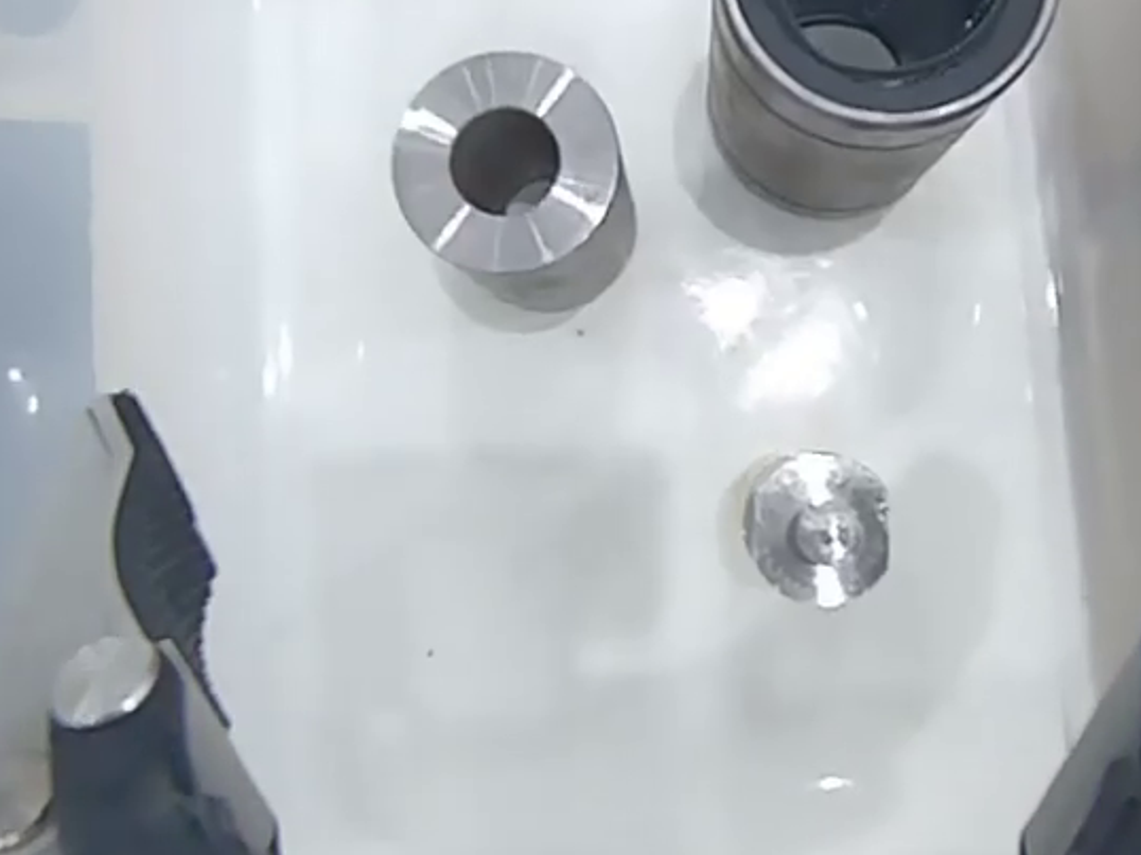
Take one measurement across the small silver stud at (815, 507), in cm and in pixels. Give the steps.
Real size ≈ 2.6 cm
Endpoints: (815, 450), (815, 605)
Size in the image = 605 − 450 = 155 px
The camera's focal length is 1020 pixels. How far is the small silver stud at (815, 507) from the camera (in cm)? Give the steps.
Depth = focal length × real size ÷ size in the image = 1020 × 2.6 ÷ 155 = 17.1 cm
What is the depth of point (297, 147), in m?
0.217
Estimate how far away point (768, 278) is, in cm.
21.6
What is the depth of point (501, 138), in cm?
17.2
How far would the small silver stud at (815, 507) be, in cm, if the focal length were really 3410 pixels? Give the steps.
Depth = focal length × real size ÷ size in the image = 3410 × 2.6 ÷ 155 = 57.2 cm
